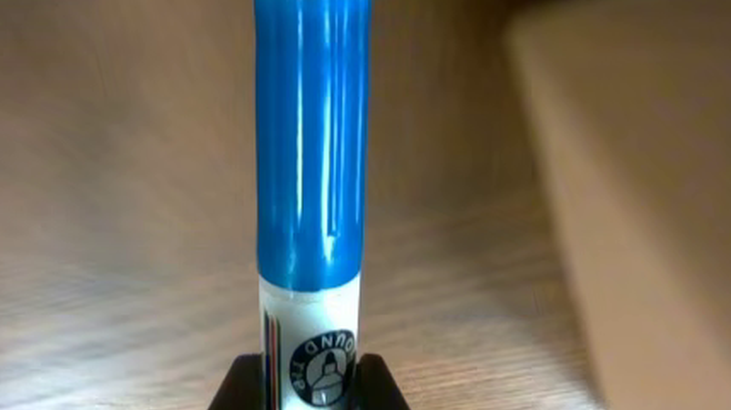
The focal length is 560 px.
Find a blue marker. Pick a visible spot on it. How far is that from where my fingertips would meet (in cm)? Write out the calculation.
Where the fingertips would meet: at (309, 382), depth ≈ 9.5 cm
Blue marker: at (310, 21), depth ≈ 6.5 cm
Ahead = object depth - fingertip depth = 6.5 - 9.5 = -3.0 cm
Right of the fingertips ≈ 0.0 cm
Down from the fingertips ≈ -5.3 cm
Straight-line distance = √(ahead² + right² + down²) = √((-3.0)² + 0.0² + (-5.3)²) = 6.1 cm
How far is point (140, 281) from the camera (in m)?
0.17
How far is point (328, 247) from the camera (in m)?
0.07
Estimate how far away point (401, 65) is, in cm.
14.9
